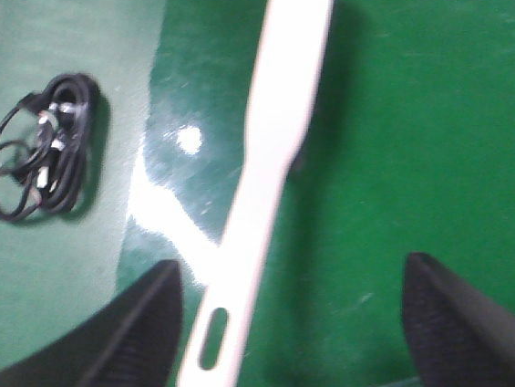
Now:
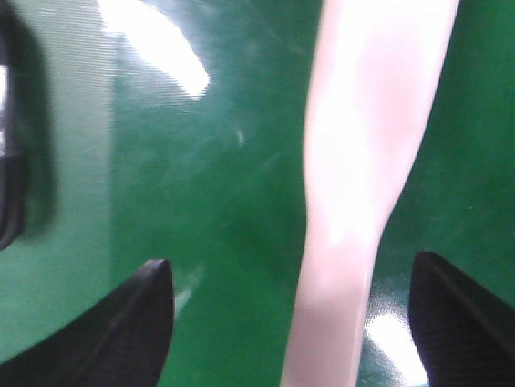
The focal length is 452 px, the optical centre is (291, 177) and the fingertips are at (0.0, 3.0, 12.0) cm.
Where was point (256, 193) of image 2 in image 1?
[224, 191]
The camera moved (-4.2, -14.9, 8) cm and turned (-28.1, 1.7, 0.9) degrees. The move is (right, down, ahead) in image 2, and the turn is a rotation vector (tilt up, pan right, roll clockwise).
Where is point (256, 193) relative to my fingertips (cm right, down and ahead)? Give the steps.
In image 1: (224, 191)
Lens distortion: small
Without the rotation = (224, 191) rotated by (28.1, -1.7, -0.9) degrees = (200, -46)
Parallax in y = -46 − 193 = -239 px
Pixels from centre = -46 − 177 = -223 px
Depth = (focal length × move down − pixels from centre × move ahead) / parallax = (452 × (-14.9) − (-223) × 8) / (-239) = (-6734.8 − (-1784)) / (-239) = -4950.8 / (-239) = 20.7 cm
Right of the camera = (x − centre x) × depth / focal length = (256 − 291) × 20.7 / 452 = -1.6 cm
Down from the camera = (y − centre y) × depth / focal length = (193 − 177) × 20.7 / 452 = 0.7 cm
From the fingertips = (right, down, depth) − fingertips = (-1.6, 0.7, 20.7) − (0.0, 3.0, 12.0) = (-1.6, -2.3, 8.7) cm
Is that point where the fingertips would close? no
